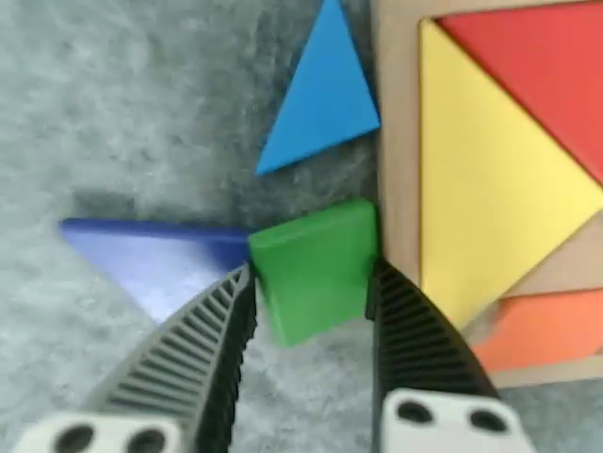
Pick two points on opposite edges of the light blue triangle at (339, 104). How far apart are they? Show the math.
Actual size ≈ 2.3 cm
Edges: (291, 84), (378, 120)
Size in pixels = √((378 - 291)² + (120 - 84)²) = 94 px
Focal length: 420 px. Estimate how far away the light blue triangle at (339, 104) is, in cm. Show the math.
Depth = focal length · actual size / size in pixels = 420 · 2.3 / 94 = 10.3 cm
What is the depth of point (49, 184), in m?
0.12
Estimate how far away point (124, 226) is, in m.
0.11
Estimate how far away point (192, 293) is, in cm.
12.0
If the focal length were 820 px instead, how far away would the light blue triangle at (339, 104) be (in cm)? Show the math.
Depth = focal length · actual size / size in pixels = 820 · 2.3 / 94 = 20.1 cm
